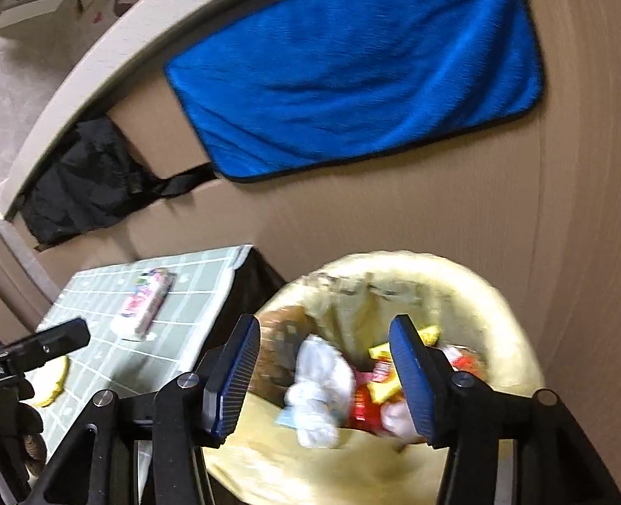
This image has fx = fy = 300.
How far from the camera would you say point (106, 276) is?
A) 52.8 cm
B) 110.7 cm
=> A
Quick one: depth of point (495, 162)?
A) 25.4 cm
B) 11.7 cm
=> A
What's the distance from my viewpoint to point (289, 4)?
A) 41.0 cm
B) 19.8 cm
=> B
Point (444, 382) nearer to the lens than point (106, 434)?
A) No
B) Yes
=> A
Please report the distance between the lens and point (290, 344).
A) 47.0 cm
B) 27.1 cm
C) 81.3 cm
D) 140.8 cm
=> B
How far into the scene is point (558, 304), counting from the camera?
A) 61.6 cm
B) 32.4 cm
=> B
